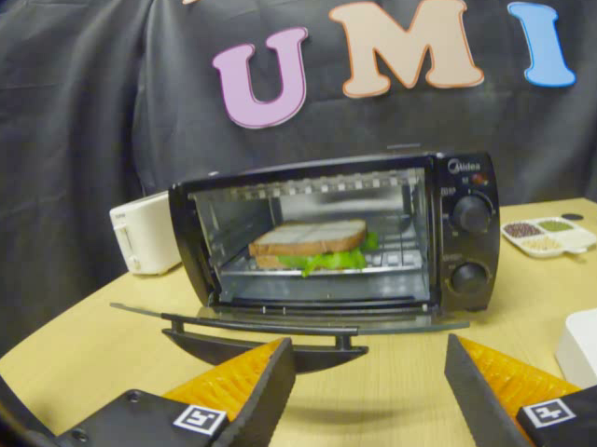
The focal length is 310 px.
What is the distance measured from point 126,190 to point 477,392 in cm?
110.0

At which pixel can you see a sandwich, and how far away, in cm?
[312, 242], 33.8 cm

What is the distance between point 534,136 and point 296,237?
27.21 inches

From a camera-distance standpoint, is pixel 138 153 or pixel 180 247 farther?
pixel 138 153

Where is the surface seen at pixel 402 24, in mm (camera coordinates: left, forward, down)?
(-225, 589, -589)

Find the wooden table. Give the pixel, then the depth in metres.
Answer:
(374, 443), 0.174 metres

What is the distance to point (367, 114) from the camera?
2.312 feet

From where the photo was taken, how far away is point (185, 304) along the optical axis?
1.528 ft

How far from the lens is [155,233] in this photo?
603 mm

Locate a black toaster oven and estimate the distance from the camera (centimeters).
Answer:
(463, 233), 25.8 centimeters

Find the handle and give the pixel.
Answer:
[324,358]

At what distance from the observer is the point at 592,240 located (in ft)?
1.10

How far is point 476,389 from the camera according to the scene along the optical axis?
0.272 ft

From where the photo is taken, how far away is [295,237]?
362mm

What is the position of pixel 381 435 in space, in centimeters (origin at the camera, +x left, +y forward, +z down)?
(-5.1, 18.1, 19.5)

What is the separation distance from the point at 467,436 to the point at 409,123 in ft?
2.40

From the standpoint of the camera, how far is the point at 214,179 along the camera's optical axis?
335 mm

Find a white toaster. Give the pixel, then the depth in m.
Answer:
(145, 233), 0.592 m

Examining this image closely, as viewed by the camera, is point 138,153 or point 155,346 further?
point 138,153

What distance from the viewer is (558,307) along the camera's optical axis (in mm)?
249

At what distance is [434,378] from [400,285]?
134 mm

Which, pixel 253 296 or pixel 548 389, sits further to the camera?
pixel 253 296
